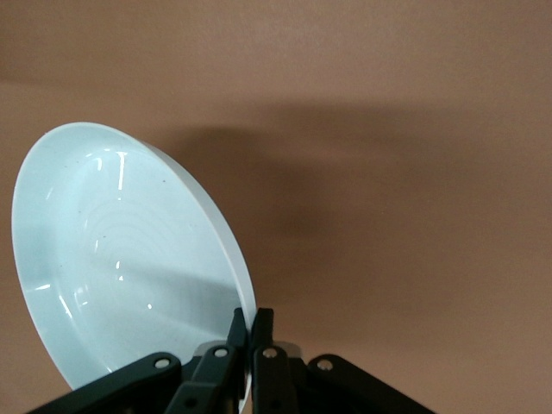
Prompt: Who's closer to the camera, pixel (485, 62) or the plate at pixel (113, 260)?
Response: the plate at pixel (113, 260)

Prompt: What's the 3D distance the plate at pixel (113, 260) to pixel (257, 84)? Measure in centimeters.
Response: 18.5 centimeters

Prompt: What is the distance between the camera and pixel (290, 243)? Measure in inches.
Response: 13.6 inches

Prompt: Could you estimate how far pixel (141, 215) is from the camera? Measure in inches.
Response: 7.0 inches

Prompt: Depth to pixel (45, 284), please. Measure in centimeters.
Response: 21.1 centimeters

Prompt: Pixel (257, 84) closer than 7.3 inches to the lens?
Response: nope

